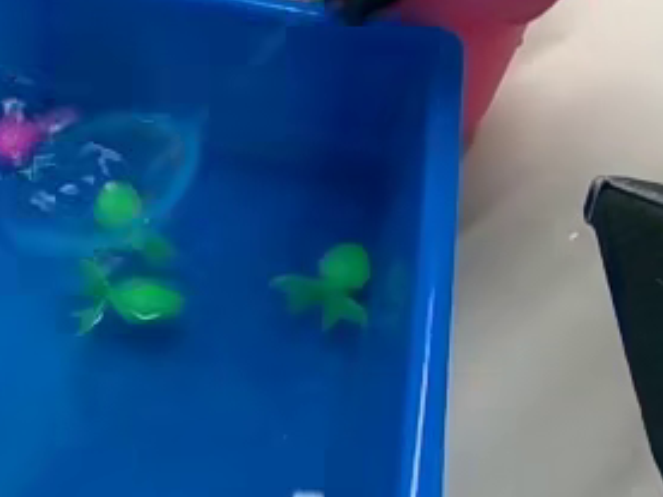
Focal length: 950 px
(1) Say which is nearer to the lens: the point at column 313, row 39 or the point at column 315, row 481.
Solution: point at column 315, row 481
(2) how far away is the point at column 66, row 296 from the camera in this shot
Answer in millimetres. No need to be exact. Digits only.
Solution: 299
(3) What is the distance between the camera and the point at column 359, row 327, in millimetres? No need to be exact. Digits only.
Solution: 310
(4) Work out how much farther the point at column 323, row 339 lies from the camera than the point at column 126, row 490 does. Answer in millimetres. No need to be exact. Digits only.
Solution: 49
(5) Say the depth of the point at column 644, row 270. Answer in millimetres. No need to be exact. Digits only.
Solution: 93
